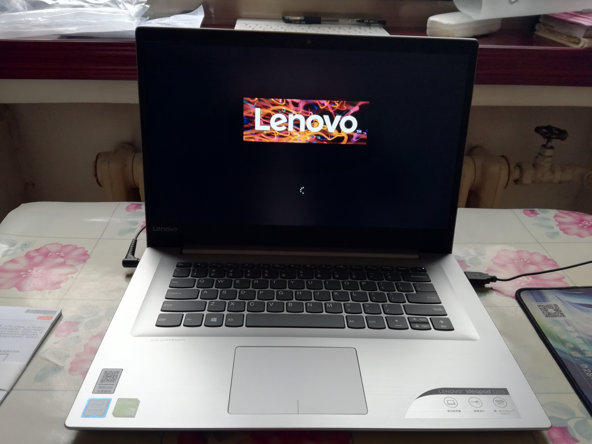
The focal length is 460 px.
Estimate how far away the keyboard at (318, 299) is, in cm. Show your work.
Endpoints: (165, 294), (439, 297)
Physical size ~ 27.8 cm
Size in the image = sqrt((439 - 165)**2 + (297 - 294)**2) = 274 px
Depth = focal length * physical size / size in the image = 460 * 27.8 / 274 = 46.7 cm
